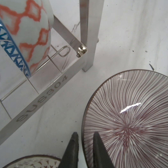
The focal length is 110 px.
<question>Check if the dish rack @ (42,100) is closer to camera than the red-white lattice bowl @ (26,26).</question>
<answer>Nope.</answer>
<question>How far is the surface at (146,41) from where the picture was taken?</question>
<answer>20 cm.</answer>
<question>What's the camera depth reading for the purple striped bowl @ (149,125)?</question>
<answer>13 cm.</answer>
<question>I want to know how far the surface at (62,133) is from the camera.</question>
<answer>16 cm.</answer>
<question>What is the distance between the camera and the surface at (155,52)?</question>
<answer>20 cm.</answer>
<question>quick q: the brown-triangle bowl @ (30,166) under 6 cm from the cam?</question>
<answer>Nope.</answer>
